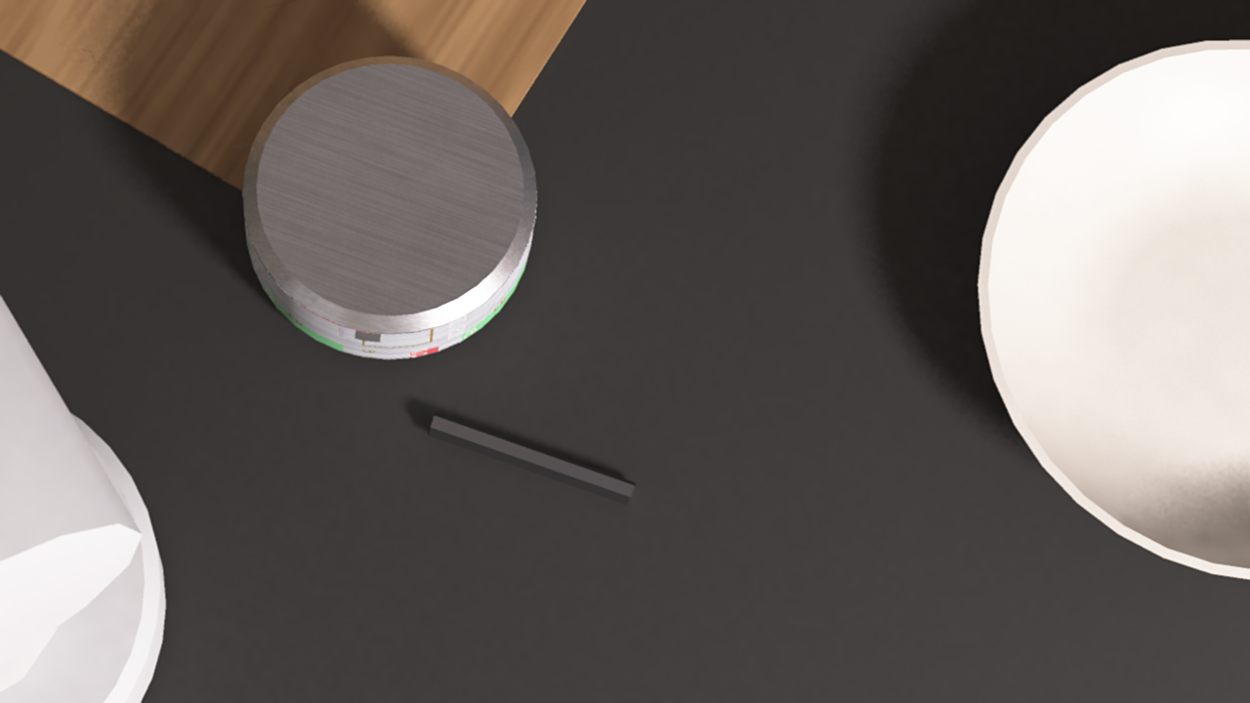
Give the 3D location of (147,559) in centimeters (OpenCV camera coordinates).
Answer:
(-13.3, 5.8, 87.6)

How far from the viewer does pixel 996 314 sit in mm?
923

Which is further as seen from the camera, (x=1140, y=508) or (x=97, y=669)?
(x=1140, y=508)

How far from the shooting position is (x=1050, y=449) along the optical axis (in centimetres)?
91.4

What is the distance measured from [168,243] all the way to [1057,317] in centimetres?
26.6

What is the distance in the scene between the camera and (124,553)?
73.2cm

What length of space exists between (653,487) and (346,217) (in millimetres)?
121

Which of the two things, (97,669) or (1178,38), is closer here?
(97,669)

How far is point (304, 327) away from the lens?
36.28 inches

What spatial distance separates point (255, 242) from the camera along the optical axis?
0.904m

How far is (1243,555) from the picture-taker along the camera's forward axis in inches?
35.97

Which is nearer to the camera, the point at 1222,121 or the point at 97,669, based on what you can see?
the point at 97,669

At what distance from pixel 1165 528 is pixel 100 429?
1.023 ft

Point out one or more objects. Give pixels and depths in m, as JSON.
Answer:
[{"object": "can", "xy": [389, 207], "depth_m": 0.907}]

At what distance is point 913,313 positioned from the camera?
950 millimetres

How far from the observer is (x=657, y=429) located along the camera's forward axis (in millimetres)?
933

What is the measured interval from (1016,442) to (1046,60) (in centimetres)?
12.4

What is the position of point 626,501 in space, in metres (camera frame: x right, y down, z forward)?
(0.000, 0.044, 0.922)
